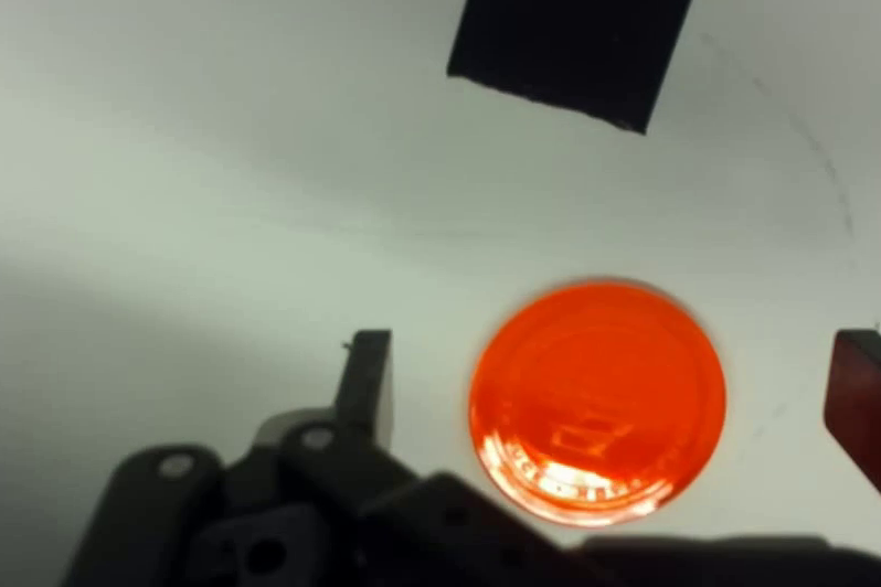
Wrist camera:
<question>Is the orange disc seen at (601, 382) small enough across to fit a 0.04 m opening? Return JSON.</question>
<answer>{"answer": false}</answer>
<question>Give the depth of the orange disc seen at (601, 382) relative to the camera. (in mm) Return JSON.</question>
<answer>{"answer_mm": 208}</answer>
